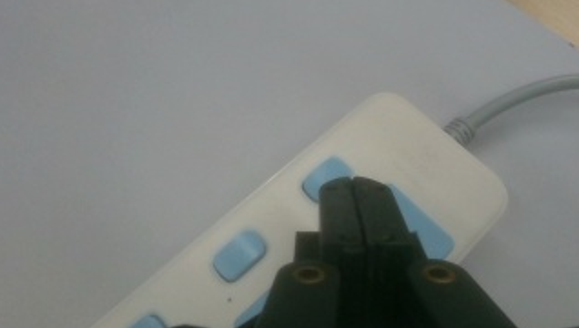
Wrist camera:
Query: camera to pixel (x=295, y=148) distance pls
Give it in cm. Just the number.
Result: 19.3
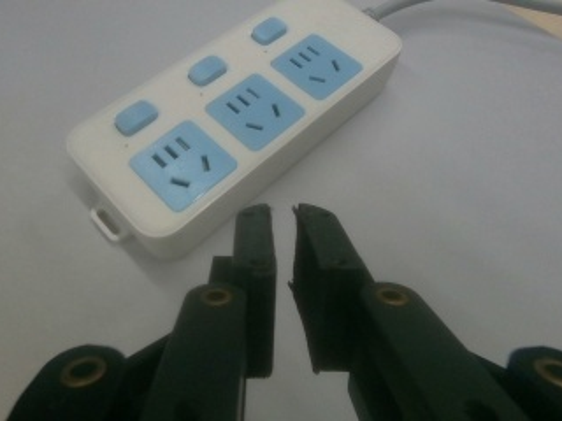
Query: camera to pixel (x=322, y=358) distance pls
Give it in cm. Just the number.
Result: 8.0
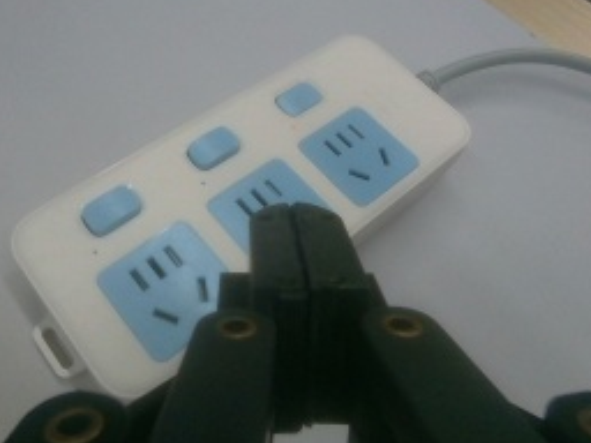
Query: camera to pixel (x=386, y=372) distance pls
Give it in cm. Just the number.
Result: 6.5
